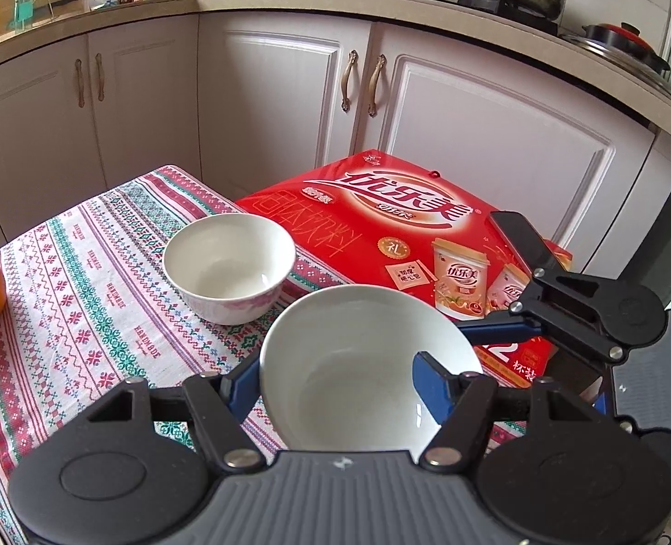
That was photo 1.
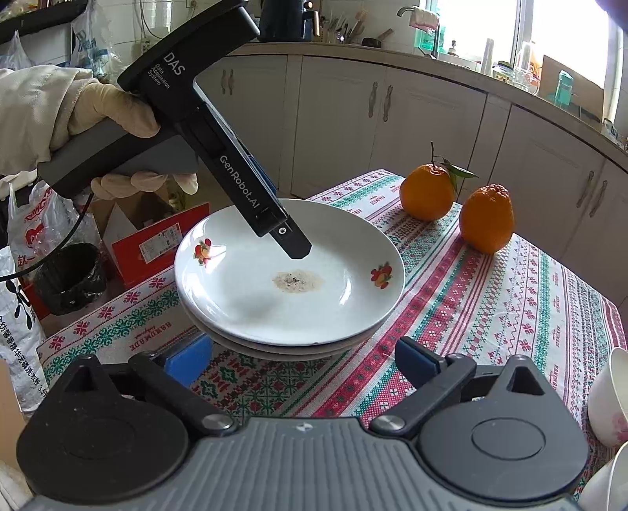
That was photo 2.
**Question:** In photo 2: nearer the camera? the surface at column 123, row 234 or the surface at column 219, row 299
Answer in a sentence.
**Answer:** Of the surface at column 123, row 234 and the surface at column 219, row 299, the shallower in depth is the surface at column 219, row 299.

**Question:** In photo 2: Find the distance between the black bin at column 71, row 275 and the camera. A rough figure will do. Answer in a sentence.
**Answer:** The range from the camera to the black bin at column 71, row 275 is 74 centimetres.

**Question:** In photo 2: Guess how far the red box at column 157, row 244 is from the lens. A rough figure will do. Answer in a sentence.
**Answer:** The range from the camera to the red box at column 157, row 244 is 72 centimetres.

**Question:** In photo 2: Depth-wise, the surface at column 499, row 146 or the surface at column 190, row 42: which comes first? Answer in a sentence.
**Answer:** The surface at column 499, row 146 and the surface at column 190, row 42 differ in depth, and the closer of them is the surface at column 190, row 42.

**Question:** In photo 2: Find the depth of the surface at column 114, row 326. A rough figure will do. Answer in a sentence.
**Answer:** Along the camera's viewing axis, the surface at column 114, row 326 is 21 centimetres out.

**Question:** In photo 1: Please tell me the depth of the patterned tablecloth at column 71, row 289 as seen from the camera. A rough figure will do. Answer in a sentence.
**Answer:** The patterned tablecloth at column 71, row 289 lies at roughly 28 centimetres from the camera.

